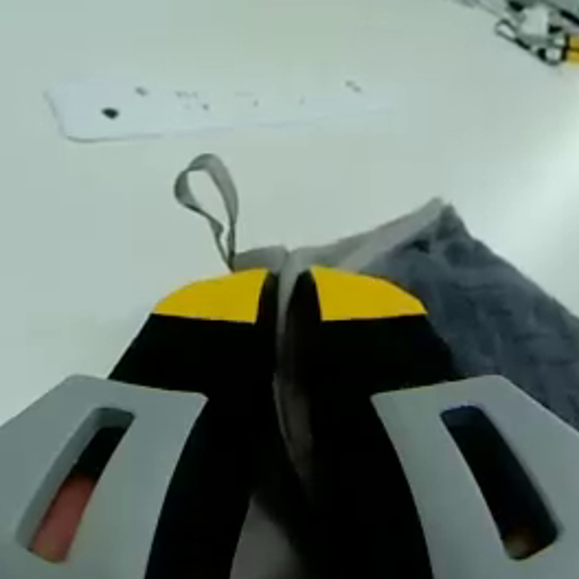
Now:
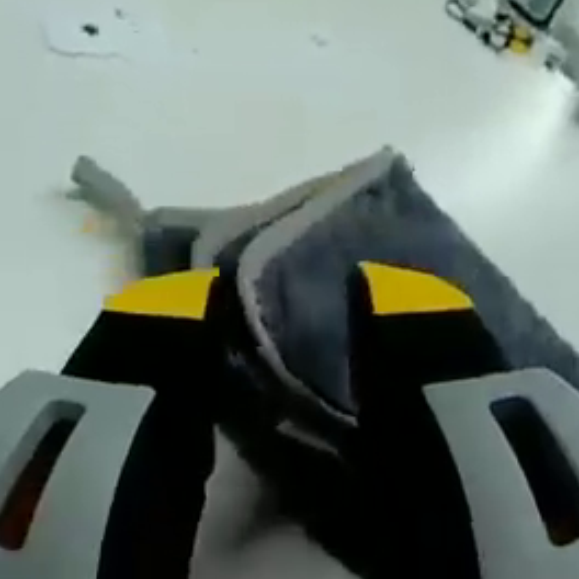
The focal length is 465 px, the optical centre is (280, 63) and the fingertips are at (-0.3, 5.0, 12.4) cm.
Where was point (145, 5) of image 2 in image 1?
[171, 79]
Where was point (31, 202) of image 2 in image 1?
[54, 286]
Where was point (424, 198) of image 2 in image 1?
[477, 246]
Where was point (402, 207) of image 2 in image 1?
[452, 257]
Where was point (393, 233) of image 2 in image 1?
[441, 280]
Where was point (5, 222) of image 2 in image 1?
[27, 306]
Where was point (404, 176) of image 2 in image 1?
[454, 227]
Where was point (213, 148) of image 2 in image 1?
[248, 217]
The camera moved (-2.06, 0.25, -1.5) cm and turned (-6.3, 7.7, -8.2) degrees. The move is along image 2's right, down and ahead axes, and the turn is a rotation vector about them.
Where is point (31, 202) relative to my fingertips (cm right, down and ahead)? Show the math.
Match in image 1: (54, 286)
Lens distortion: too large to triangulate
Estimated depth: about 15.1 cm
Right of the camera: about -9.3 cm
Down from the camera: about 5.2 cm
Offset = (right, down, depth) - fingertips = (-9.3, 5.2, 15.1) - (-0.3, 5.0, 12.4) = (-9.0, 0.2, 2.7) cm
Between the fingers? no
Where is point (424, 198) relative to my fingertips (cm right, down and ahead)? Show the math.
Match in image 1: (477, 246)
Lens distortion: too large to triangulate
Estimated depth: about 25.7 cm
Right of the camera: about 8.5 cm
Down from the camera: about 8.0 cm
Offset = (right, down, depth) - fingertips = (8.5, 8.0, 25.7) - (-0.3, 5.0, 12.4) = (8.8, 3.0, 13.3) cm
Between the fingers? no
